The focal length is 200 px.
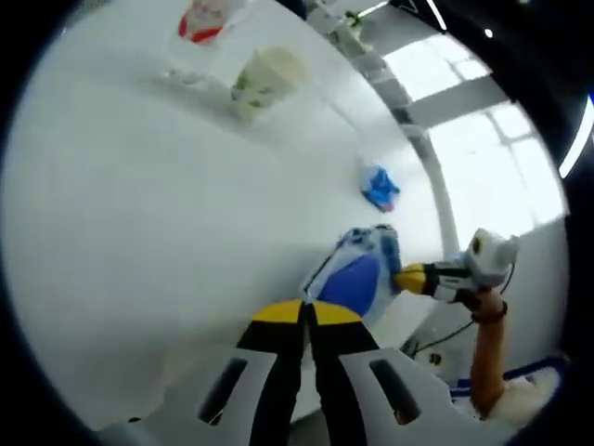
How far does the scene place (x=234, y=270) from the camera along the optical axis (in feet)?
0.532

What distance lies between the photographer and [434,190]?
2065 millimetres

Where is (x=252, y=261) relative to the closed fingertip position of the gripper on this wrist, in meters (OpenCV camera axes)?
(-0.047, -0.010, 0.054)

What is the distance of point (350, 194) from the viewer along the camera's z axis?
343mm

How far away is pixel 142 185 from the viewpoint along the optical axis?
116 mm

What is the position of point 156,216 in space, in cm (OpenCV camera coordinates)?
(-11.6, -0.1, 12.2)

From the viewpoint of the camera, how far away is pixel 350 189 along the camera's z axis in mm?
348

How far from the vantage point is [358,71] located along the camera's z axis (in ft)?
6.293

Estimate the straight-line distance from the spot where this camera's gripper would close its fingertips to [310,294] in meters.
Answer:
0.027

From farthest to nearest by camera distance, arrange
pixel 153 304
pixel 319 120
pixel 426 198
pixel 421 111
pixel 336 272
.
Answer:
1. pixel 421 111
2. pixel 426 198
3. pixel 319 120
4. pixel 336 272
5. pixel 153 304

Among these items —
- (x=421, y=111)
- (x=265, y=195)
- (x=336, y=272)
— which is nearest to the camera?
(x=336, y=272)

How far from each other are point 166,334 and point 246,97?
23.0cm

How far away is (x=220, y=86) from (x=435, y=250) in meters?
1.310

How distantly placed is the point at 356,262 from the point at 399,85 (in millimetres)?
2534

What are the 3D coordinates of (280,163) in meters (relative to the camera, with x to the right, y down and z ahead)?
(-0.030, -0.067, 0.236)

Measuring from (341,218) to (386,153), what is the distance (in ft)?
1.444

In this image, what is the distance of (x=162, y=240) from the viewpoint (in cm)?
12.3

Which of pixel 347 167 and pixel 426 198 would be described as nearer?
pixel 347 167

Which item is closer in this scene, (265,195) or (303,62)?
(265,195)

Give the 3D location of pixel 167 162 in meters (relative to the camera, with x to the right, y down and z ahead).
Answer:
(-0.119, -0.048, 0.135)

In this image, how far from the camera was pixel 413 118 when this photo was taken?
2.330m

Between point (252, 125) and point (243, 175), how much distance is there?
7.2cm

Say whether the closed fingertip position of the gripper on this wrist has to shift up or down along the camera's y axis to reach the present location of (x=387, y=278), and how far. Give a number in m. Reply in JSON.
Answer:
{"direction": "down", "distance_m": 0.035}

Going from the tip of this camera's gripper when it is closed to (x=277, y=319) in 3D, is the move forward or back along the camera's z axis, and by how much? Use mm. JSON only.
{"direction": "back", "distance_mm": 35}

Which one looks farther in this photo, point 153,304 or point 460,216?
point 460,216

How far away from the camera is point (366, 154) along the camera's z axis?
0.457 m

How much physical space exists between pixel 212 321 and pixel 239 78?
234mm
